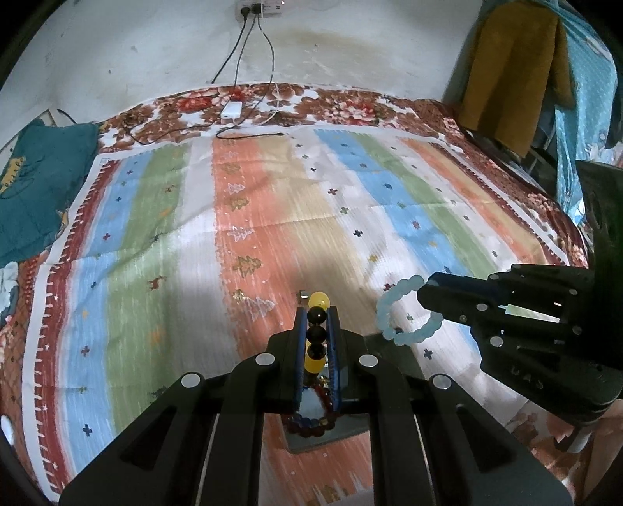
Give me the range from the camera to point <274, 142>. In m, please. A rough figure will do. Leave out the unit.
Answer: 0.60
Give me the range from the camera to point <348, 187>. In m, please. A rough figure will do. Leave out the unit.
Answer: 0.48
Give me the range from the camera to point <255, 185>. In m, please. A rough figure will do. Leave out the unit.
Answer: 0.46
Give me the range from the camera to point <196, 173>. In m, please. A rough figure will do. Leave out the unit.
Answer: 0.46
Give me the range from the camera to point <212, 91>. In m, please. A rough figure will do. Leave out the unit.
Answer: 0.72
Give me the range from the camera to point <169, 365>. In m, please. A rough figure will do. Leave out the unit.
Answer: 0.22
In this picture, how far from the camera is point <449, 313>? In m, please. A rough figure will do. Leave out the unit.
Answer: 0.13
